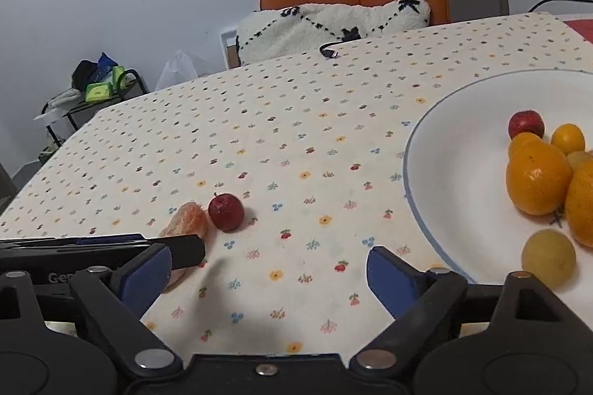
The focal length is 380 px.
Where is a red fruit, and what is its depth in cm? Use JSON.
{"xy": [225, 210], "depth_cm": 24.2}
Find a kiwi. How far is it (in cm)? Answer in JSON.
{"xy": [550, 255], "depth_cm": 12.5}
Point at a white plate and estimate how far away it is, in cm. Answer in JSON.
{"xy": [454, 171], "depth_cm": 20.1}
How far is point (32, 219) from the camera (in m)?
0.354
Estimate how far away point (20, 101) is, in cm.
213.3
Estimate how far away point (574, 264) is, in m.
0.119
